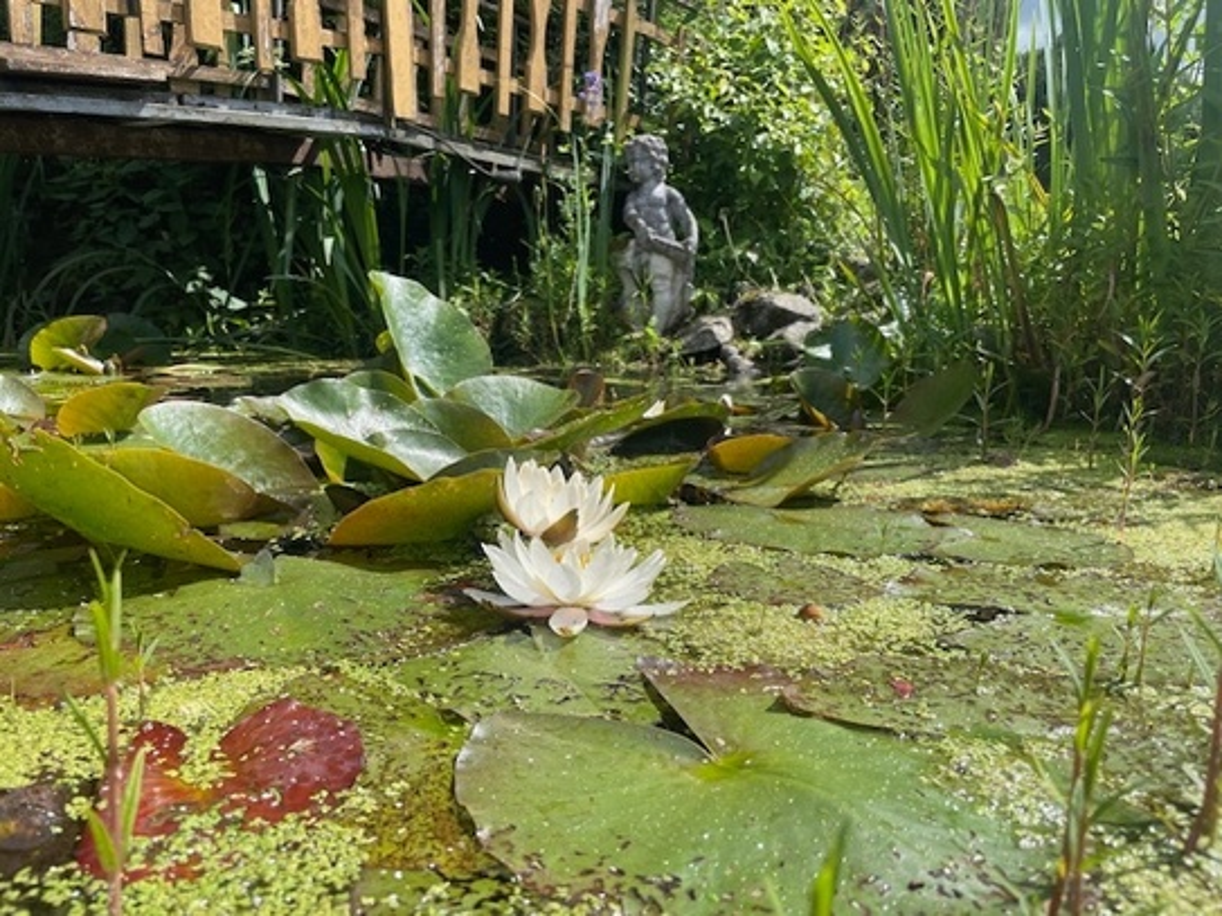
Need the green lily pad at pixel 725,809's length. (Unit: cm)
It comes to about 27cm.
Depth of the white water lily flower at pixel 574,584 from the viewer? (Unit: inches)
Roughly 36in.
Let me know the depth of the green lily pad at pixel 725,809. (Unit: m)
About 0.79m.
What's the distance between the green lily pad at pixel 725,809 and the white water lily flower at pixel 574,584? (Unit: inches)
7in
